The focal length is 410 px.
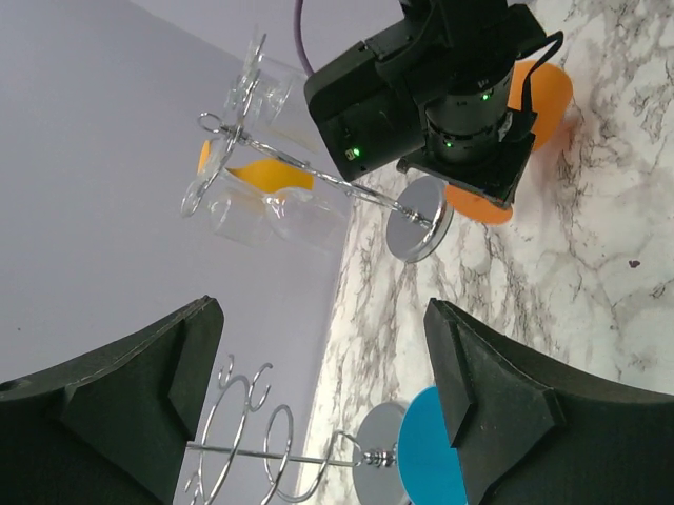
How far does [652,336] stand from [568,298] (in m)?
0.084

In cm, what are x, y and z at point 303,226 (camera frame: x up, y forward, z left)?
(3.8, 50.6, 4.5)

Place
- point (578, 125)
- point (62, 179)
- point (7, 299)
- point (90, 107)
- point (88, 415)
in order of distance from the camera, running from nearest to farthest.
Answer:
point (88, 415), point (578, 125), point (7, 299), point (62, 179), point (90, 107)

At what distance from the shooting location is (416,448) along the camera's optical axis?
1.006 ft

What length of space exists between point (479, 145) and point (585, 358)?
8.96 inches

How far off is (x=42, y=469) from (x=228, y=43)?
0.936 meters

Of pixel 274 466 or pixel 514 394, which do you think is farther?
pixel 274 466

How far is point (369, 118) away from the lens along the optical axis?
254 millimetres

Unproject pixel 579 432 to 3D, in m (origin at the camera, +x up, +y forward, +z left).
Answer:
(-0.024, 0.057, -0.033)

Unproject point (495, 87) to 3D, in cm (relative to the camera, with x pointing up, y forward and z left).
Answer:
(10.0, 24.1, -9.1)

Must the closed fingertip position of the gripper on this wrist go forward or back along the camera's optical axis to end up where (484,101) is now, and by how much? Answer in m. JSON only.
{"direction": "forward", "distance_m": 0.102}

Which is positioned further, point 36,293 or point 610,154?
point 36,293

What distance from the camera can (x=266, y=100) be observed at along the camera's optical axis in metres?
0.450

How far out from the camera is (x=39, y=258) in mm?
632

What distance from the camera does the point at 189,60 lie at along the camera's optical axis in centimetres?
82.6

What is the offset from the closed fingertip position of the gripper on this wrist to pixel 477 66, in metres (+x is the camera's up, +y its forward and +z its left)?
(0.131, 0.092, -0.087)

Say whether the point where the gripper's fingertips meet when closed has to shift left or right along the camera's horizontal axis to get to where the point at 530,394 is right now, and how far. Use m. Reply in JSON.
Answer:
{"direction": "right", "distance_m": 0.040}

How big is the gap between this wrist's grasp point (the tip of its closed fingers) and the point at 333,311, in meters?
0.703

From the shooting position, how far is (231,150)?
53.1 cm

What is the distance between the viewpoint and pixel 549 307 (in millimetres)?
427

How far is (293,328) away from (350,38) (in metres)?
0.570

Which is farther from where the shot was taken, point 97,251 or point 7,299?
point 97,251

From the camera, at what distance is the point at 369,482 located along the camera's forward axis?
541 mm

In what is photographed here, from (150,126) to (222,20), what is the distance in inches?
10.02

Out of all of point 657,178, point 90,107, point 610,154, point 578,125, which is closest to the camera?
point 657,178

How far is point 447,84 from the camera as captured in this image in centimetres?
24.4

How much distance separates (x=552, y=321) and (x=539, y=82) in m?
0.247
